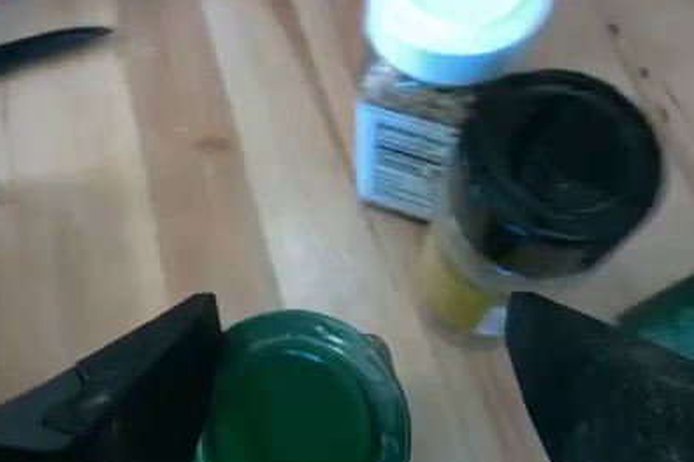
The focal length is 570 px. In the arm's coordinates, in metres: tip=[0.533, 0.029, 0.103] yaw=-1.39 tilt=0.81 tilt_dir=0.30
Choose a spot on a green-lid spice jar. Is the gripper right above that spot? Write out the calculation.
Green-lid spice jar: at (301, 443)
Where the gripper would land: (357, 318)
Gap right in the image ≈ -0.010 m
Gap up in the image ≈ -0.023 m
Image right, in the arm's axes = (cos(yaw), sin(yaw)) = (cos(-1.39), sin(-1.39)) = (0.180, -0.984)
Image up, in the arm's axes = (-sin(yaw), cos(yaw)) = (0.984, 0.180)
Move = gap right × image right + gap up × image up = -0.010 × (0.180, -0.984) + (-0.023) × (0.984, 0.180) = (-0.024, 0.006) m
Target = tip + move = (0.533, 0.029) + (-0.024, 0.006) = (0.509, 0.035) m
Distance to move = √((-0.024)² + 0.006²) = 0.025 m
Lined up (within 0.02 m)? 0.025 ≥ 0.02, so no
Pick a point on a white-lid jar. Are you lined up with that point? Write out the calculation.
White-lid jar: at (459, 6)
Where the gripper would land: (357, 318)
Gap right in the image ≈ 0.028 m
Gap up in the image ≈ 0.076 m
Image right, in the arm's axes = (cos(yaw), sin(yaw)) = (cos(-1.39), sin(-1.39)) = (0.180, -0.984)
Image up, in the arm's axes = (-sin(yaw), cos(yaw)) = (0.984, 0.180)
Move = gap right × image right + gap up × image up = 0.028 × (0.180, -0.984) + 0.076 × (0.984, 0.180) = (0.080, -0.014) m
Target = tip + move = (0.533, 0.029) + (0.080, -0.014) = (0.613, 0.015) m
Distance to move = √(0.080² + (-0.014)²) = 0.081 m
Lined up (within 0.02 m)? 0.081 ≥ 0.02, so no
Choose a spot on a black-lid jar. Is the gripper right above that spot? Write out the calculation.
Black-lid jar: at (561, 171)
Where the gripper would land: (357, 318)
Gap right in the image ≈ 0.045 m
Gap up in the image ≈ 0.033 m
Image right, in the arm's axes = (cos(yaw), sin(yaw)) = (cos(-1.39), sin(-1.39)) = (0.180, -0.984)
Image up, in the arm's axes = (-sin(yaw), cos(yaw)) = (0.984, 0.180)
Move = gap right × image right + gap up × image up = 0.045 × (0.180, -0.984) + 0.033 × (0.984, 0.180) = (0.041, -0.038) m
Target = tip + move = (0.533, 0.029) + (0.041, -0.038) = (0.574, -0.009) m
Distance to move = √(0.041² + (-0.038)²) = 0.056 m
Lined up (within 0.02 m)? 0.056 ≥ 0.02, so no
